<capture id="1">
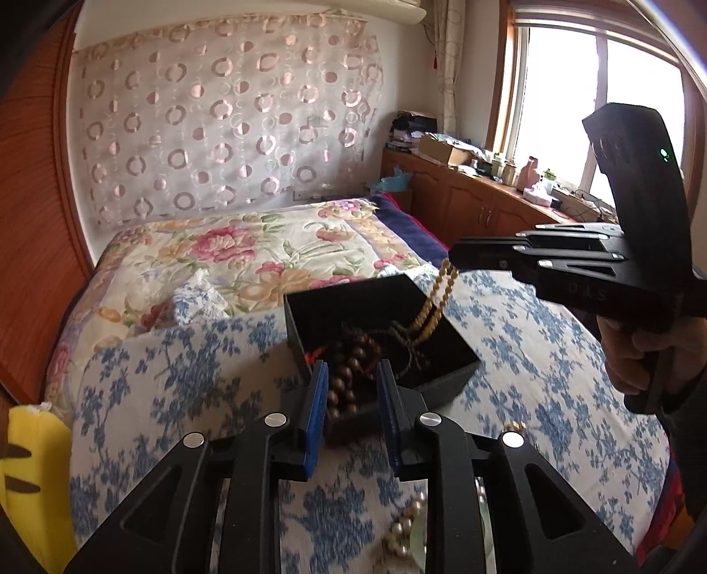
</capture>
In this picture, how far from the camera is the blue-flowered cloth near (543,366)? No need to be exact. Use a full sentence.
Judging by eye, the blue-flowered cloth near (543,366) is 264 millimetres from the camera.

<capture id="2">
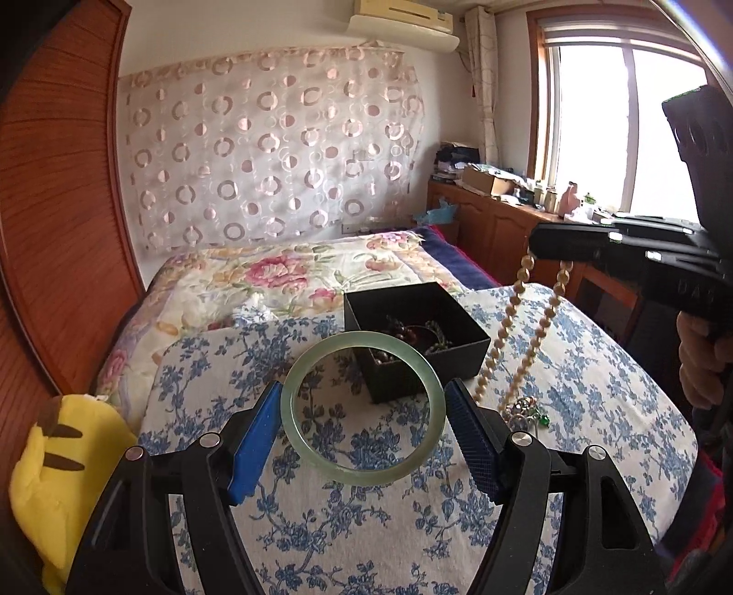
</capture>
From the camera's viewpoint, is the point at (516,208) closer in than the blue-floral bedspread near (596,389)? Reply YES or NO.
NO

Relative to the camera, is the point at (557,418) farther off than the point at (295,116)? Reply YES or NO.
NO

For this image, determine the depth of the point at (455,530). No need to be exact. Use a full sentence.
Judging by eye, the point at (455,530) is 163 millimetres from the camera.

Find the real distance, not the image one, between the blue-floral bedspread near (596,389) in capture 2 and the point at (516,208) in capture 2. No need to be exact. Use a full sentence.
Measured point to point, the blue-floral bedspread near (596,389) in capture 2 and the point at (516,208) in capture 2 are 1485 millimetres apart.

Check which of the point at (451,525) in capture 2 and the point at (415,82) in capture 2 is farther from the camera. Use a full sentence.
Of the point at (451,525) in capture 2 and the point at (415,82) in capture 2, the more distant from the viewpoint is the point at (415,82) in capture 2.

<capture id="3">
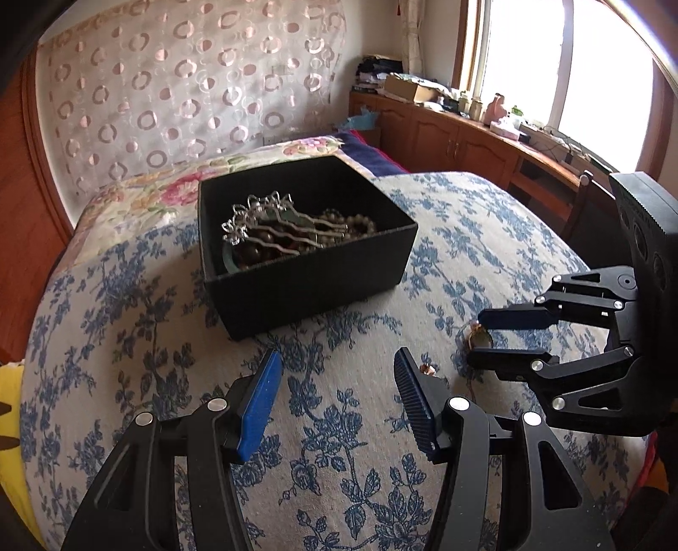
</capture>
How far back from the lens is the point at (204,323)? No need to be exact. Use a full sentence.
The z-distance from the camera to the point at (204,323) is 163 millimetres.

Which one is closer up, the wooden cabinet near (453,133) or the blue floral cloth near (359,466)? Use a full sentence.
Of the two, the wooden cabinet near (453,133) and the blue floral cloth near (359,466), the one nearest the camera is the blue floral cloth.

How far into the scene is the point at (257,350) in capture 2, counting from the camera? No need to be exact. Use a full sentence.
Measured from the camera, the point at (257,350) in capture 2 is 335 millimetres away.

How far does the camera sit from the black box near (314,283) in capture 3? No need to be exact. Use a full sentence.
The range from the camera to the black box near (314,283) in capture 3 is 148 millimetres.

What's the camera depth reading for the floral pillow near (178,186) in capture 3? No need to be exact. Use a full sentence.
The photo places the floral pillow near (178,186) in capture 3 at a depth of 900 millimetres.

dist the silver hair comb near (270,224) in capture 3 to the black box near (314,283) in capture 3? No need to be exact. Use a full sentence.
The distance of the silver hair comb near (270,224) in capture 3 from the black box near (314,283) in capture 3 is about 74 millimetres.

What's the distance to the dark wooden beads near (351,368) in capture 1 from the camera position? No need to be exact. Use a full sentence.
The camera depth at the dark wooden beads near (351,368) in capture 1 is 225 millimetres.

